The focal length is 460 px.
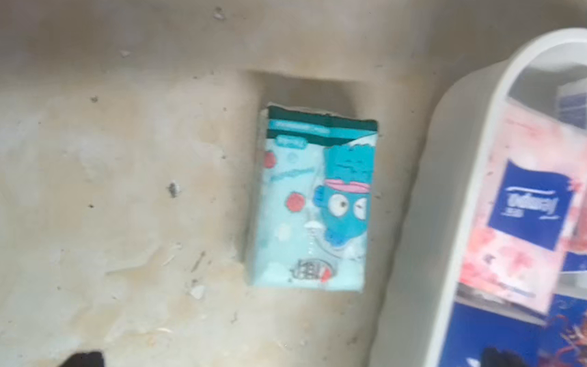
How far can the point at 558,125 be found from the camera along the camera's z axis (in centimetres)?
19.1

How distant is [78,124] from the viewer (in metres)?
0.202

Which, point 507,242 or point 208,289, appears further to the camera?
point 208,289

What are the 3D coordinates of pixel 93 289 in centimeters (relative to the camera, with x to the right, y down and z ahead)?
(-8.8, 4.2, 21.3)

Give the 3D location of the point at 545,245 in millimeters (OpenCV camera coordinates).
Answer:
(106, 23, 195)

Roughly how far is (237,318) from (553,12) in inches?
9.51

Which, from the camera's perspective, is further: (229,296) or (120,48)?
(229,296)

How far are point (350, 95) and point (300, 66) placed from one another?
3.0 cm

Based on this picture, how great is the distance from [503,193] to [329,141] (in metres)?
0.075

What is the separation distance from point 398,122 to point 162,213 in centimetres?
12.7

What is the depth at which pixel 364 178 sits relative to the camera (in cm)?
20.5

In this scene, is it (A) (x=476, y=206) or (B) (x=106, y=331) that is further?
(B) (x=106, y=331)

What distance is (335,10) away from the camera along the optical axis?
226 mm

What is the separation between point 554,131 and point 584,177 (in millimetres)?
24

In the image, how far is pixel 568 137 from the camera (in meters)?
0.192

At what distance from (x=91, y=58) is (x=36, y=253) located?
0.268ft

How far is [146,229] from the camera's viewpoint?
215 mm

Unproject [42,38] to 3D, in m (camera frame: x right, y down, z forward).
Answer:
(-0.108, -0.059, 0.194)

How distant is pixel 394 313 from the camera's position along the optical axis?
9.03 inches

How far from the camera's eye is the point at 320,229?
0.204m

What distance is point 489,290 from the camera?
0.621ft
